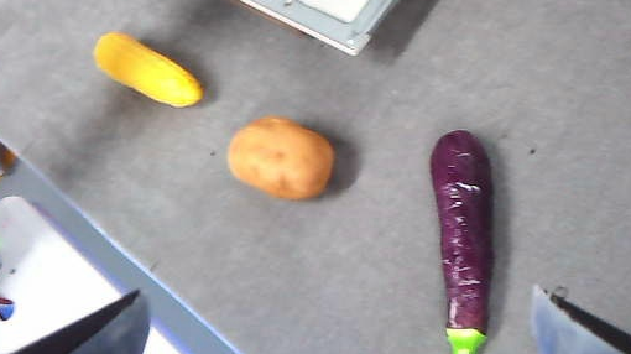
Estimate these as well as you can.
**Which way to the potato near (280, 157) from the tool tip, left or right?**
left

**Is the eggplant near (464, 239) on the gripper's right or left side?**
right

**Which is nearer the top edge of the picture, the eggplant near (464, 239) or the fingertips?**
the eggplant near (464, 239)

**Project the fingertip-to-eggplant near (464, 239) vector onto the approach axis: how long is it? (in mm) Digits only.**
230

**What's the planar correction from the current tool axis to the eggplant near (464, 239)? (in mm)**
right: 80, then down: 93

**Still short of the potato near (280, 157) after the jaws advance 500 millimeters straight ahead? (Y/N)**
N

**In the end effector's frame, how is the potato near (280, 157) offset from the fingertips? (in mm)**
left: 52, then down: 55, then forward: 293

